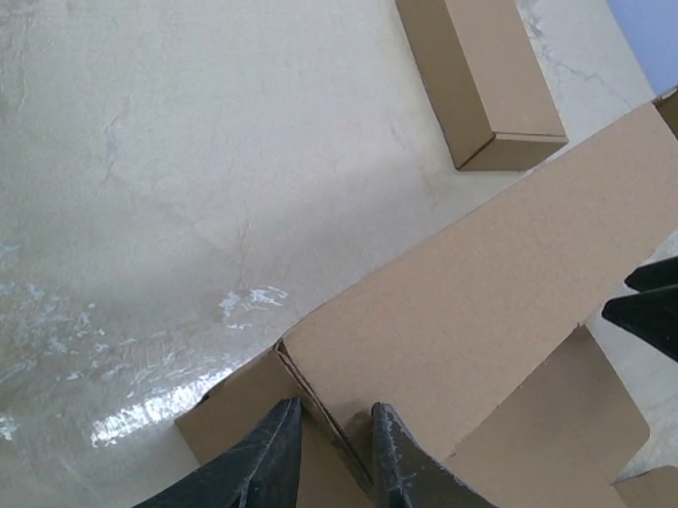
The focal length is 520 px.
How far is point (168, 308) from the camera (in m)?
0.31
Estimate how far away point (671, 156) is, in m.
0.26
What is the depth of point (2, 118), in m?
0.29
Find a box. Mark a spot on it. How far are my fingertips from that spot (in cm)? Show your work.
Where the fingertips would meet: at (334, 412), depth ≈ 14.8 cm
Box: at (487, 90), depth ≈ 42.6 cm
Ahead = object depth - fingertip depth = 42.6 - 14.8 = 27.8 cm
Right of the fingertips ≈ 10.9 cm
Down from the fingertips ≈ -21.7 cm
Total distance = sqrt(ahead^2 + right^2 + down^2) = sqrt(27.8^2 + 10.9^2 + (-21.7)^2) = 36.9 cm
